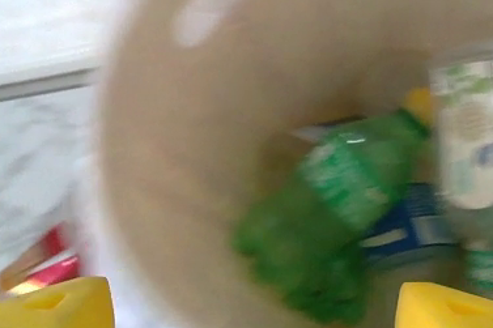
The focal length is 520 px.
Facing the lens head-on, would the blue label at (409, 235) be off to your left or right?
Left.
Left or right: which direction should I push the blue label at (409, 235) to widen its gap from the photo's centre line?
Right.
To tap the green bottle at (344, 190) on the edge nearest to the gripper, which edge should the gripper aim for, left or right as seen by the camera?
Left.
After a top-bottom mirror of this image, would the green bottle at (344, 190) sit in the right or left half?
Right.
